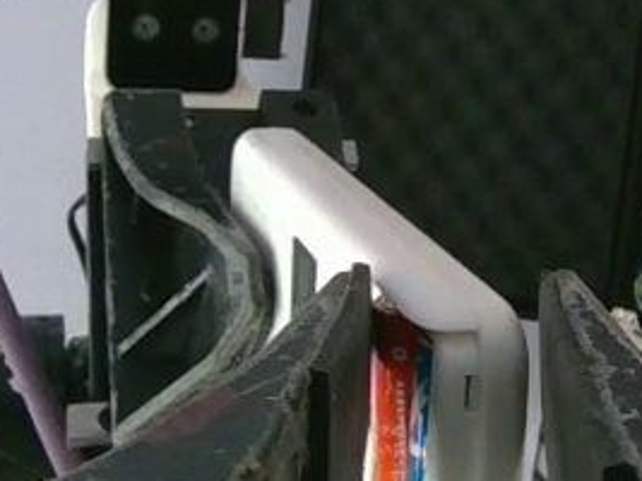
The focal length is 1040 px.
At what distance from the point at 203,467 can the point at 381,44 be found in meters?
0.55

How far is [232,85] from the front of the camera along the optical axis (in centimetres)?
33.9

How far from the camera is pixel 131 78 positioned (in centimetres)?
33.0

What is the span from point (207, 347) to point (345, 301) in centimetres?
10.8

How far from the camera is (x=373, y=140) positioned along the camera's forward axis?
0.63 metres

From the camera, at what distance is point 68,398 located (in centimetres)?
33.7

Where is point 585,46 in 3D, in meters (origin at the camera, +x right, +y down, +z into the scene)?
(0.160, -0.117, 0.606)

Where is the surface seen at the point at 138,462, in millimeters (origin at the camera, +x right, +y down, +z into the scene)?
(-14, 17, 85)

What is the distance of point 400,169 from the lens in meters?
0.63

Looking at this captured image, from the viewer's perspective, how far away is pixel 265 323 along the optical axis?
0.21 meters

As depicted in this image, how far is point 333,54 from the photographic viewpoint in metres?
0.62

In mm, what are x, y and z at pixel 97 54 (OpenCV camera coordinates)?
(-68, -58, 331)

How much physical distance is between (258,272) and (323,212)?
2.7 centimetres

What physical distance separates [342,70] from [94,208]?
1.129ft

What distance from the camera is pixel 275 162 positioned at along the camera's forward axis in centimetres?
21.4

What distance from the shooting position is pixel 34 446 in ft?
1.12

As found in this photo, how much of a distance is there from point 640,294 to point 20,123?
0.38 m

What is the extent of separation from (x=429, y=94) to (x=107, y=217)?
0.37 meters
